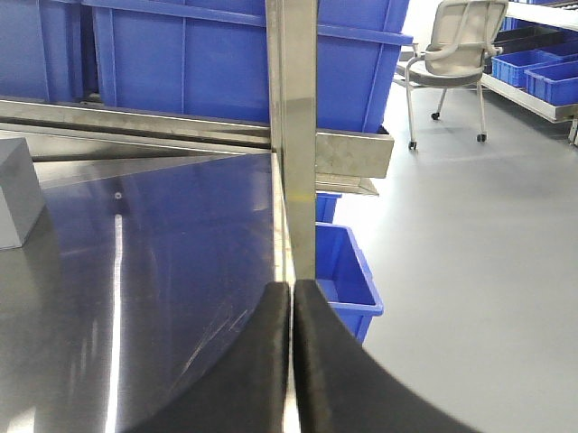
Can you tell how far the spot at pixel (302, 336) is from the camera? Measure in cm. about 9.1 cm
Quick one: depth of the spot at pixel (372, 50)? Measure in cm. about 67.3 cm
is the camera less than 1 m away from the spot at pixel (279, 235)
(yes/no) yes
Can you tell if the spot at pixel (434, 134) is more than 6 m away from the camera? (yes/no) no
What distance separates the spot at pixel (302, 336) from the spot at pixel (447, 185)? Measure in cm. about 231.2 cm
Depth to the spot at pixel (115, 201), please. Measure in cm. about 49.7 cm
